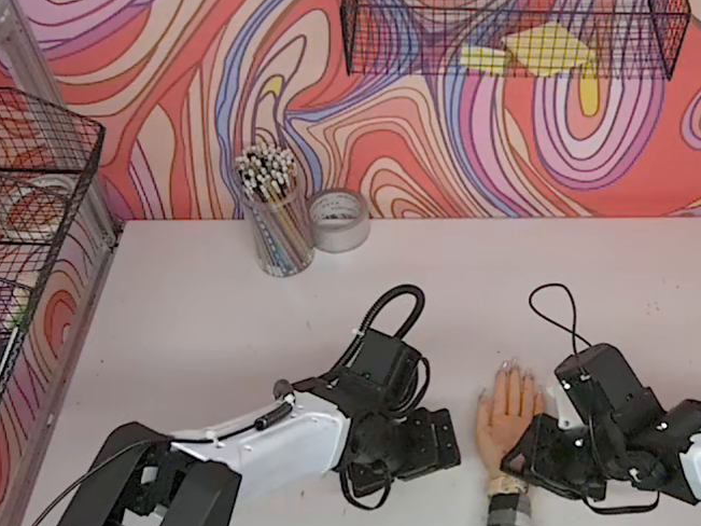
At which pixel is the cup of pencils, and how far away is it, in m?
(280, 220), 1.085 m
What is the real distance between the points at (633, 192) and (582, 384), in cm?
57.9
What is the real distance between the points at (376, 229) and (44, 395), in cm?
52.6
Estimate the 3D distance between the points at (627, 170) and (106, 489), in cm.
92.1
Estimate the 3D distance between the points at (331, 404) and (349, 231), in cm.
53.8
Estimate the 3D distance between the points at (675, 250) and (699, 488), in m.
0.638
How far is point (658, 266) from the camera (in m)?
1.189
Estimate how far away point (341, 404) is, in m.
0.679
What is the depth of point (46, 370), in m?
1.097
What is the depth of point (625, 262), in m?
1.205
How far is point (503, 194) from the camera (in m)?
1.238
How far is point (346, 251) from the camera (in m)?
1.196
